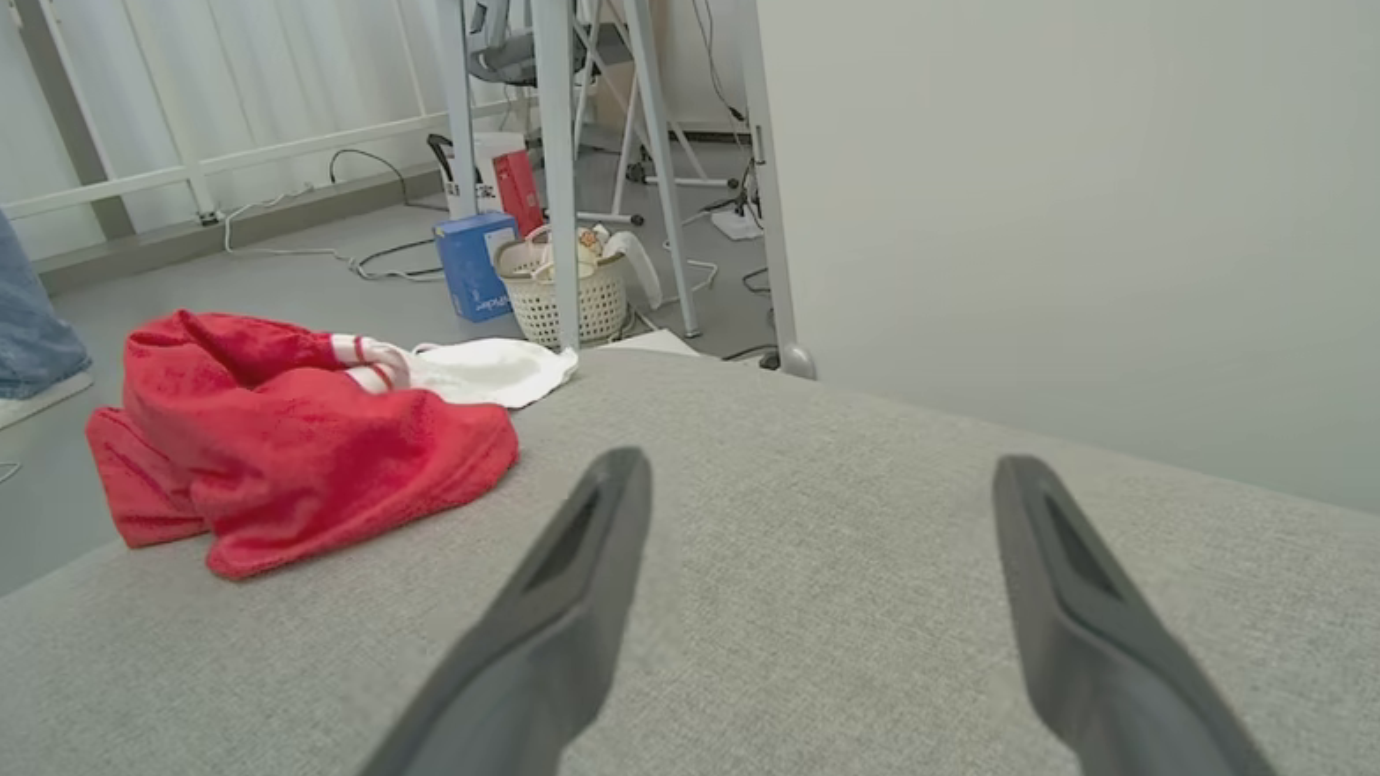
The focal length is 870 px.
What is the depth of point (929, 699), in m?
0.247
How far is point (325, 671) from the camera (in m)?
0.296
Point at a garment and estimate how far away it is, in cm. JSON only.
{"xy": [282, 443], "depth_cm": 34.4}
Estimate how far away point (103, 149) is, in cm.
219.8
